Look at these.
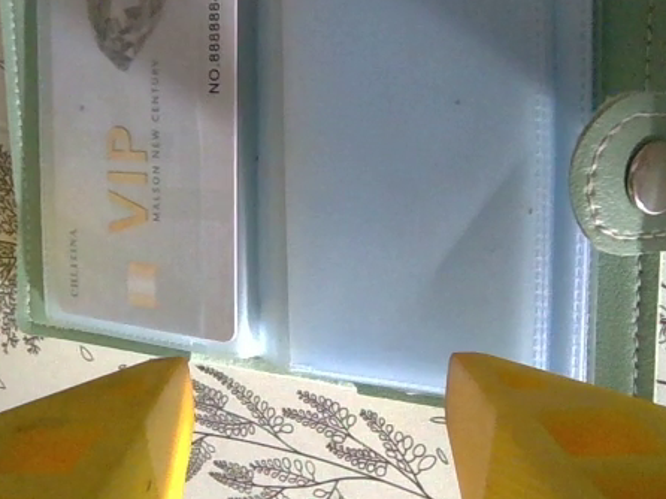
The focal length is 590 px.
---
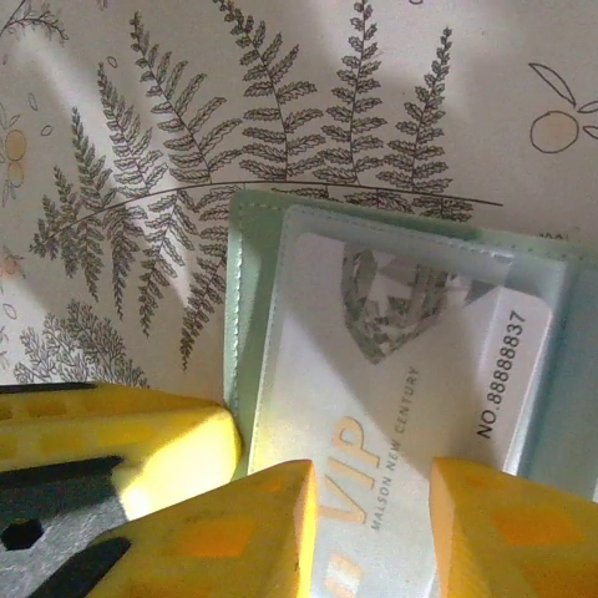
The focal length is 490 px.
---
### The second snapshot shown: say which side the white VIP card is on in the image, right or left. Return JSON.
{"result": "right"}

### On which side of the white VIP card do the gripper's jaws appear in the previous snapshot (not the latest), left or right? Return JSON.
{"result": "right"}

